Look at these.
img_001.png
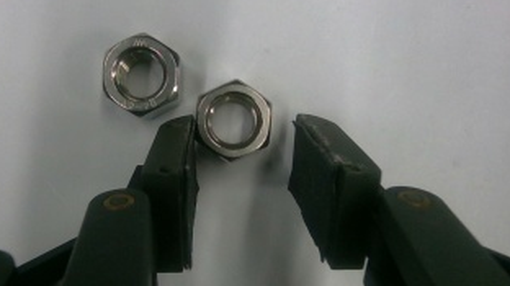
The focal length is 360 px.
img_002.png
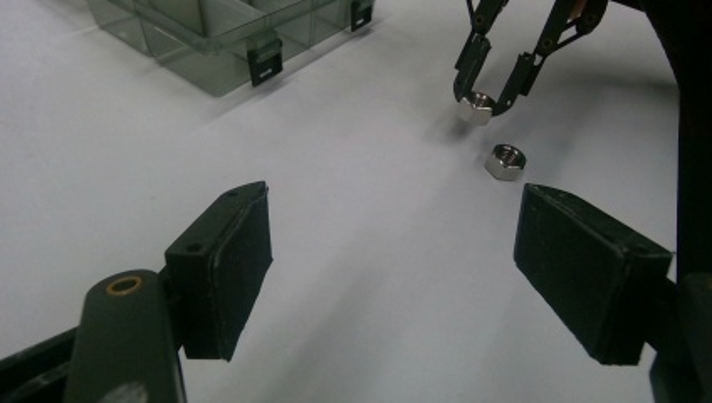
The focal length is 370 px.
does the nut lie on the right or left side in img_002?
Right

